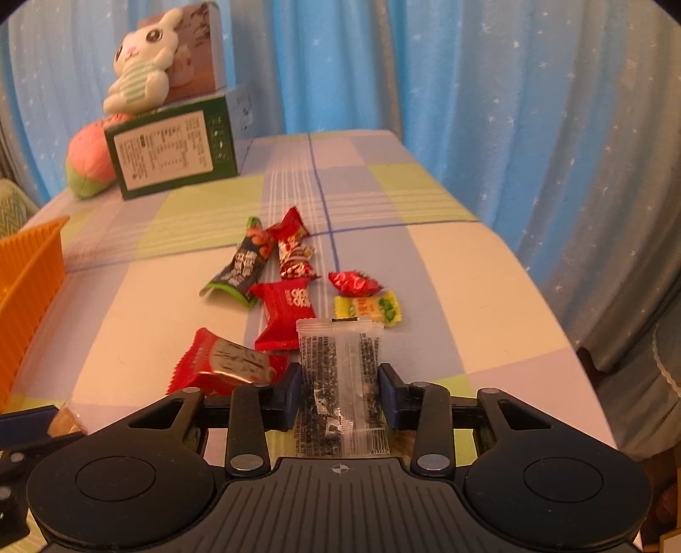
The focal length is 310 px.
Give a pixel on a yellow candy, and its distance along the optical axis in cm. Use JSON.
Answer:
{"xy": [367, 308], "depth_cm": 22.3}

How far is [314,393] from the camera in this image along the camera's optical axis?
133mm

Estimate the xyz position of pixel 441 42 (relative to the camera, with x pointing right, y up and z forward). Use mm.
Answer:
(218, 536, 494)

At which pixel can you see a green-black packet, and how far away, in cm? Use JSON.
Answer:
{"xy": [240, 272], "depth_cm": 25.5}

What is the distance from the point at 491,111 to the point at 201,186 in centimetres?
59.5

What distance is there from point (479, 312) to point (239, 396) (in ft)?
0.66

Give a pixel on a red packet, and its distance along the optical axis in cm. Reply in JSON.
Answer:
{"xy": [225, 362], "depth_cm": 16.2}

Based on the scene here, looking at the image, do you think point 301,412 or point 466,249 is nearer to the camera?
point 301,412

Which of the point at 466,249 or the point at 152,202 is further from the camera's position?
the point at 152,202

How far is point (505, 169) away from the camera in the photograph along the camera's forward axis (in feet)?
2.06

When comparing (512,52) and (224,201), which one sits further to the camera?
(512,52)

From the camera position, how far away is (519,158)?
0.62m

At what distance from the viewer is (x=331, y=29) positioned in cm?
53.2

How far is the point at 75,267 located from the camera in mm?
296

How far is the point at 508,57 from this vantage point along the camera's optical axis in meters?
0.45

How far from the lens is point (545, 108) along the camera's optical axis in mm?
520

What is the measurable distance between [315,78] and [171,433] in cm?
77.8

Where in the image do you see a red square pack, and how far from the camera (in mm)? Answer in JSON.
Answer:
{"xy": [285, 310], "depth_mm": 212}

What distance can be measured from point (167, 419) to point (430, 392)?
3.08 inches

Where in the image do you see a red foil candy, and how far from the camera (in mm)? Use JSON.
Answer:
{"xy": [353, 282], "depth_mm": 236}

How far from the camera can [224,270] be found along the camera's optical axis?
0.842 feet

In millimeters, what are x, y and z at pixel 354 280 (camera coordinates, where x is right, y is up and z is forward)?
(11, 10, 237)
